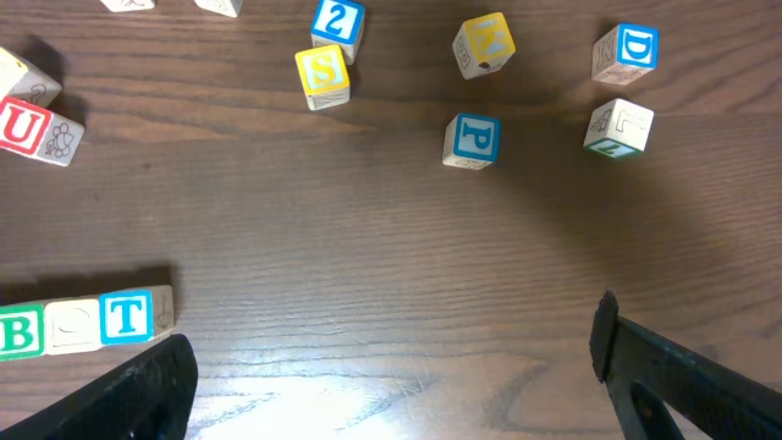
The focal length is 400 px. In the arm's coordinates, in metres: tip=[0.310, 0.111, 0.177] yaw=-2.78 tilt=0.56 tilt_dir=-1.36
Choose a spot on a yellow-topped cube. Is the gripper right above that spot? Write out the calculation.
Yellow-topped cube: at (319, 61)
Spot straight below the gripper: (363, 301)
Offset right in the picture ≈ -0.031 m
Offset up in the picture ≈ 0.155 m
Picture right, in the arm's axes = (cos(yaw), sin(yaw)) = (cos(-2.78), sin(-2.78)) = (-0.935, -0.354)
Picture up, in the arm's axes = (-sin(yaw), cos(yaw)) = (0.354, -0.935)
Move = offset right × picture right + offset up × picture up = -0.031 × (-0.935, -0.354) + 0.155 × (0.354, -0.935) = (0.084, -0.134) m
Goal = tip + move = (0.310, 0.111) + (0.084, -0.134) = (0.394, -0.023) m
Distance to move = √(0.084² + (-0.134)²) = 0.158 m
Lined up (within 0.02 m)? 0.158 ≥ 0.02, so no
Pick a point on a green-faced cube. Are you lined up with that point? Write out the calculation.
Green-faced cube: at (620, 124)
Spot straight below the gripper: (363, 301)
Offset right in the picture ≈ 0.176 m
Offset up in the picture ≈ 0.124 m
Picture right, in the arm's axes = (cos(yaw), sin(yaw)) = (cos(-2.78), sin(-2.78)) = (-0.935, -0.354)
Picture up, in the arm's axes = (-sin(yaw), cos(yaw)) = (0.354, -0.935)
Move = offset right × picture right + offset up × picture up = 0.176 × (-0.935, -0.354) + 0.124 × (0.354, -0.935) = (-0.121, -0.178) m
Goal = tip + move = (0.310, 0.111) + (-0.121, -0.178) = (0.189, -0.067) m
Distance to move = √((-0.121)² + (-0.178)²) = 0.215 m
Lined up (within 0.02 m)? 0.215 ≥ 0.02, so no
